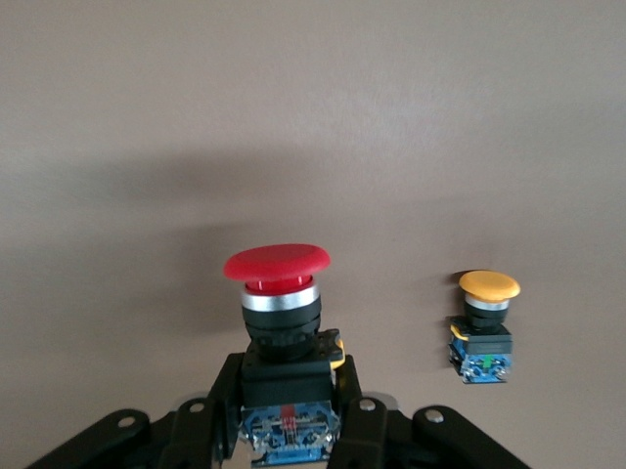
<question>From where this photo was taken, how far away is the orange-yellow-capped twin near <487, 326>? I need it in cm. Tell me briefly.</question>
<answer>26.3 cm.</answer>
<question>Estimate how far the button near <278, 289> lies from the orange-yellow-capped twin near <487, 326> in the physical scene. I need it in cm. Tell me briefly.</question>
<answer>19.0 cm</answer>
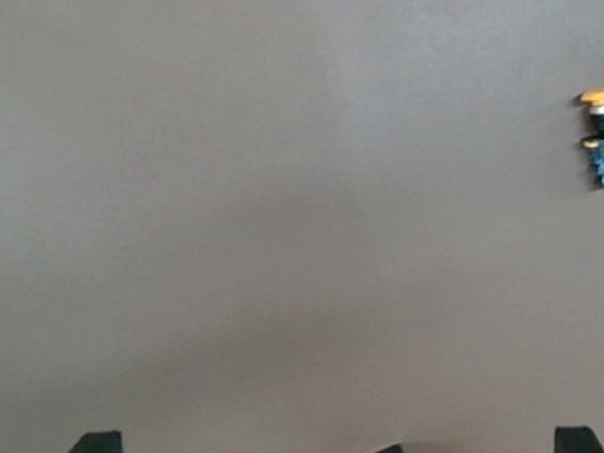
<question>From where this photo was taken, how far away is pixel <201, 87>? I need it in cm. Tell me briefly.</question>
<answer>59.3 cm.</answer>
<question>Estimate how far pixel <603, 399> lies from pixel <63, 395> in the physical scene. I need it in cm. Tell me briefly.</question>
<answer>45.3 cm</answer>
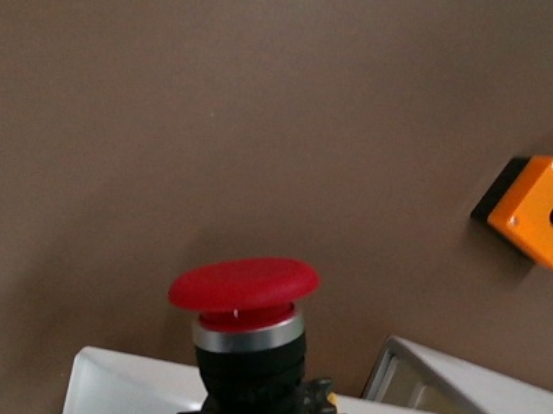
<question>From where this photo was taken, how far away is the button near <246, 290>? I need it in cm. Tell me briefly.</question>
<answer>13.7 cm.</answer>
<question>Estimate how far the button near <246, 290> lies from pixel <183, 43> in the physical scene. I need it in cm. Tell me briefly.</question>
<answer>35.6 cm</answer>
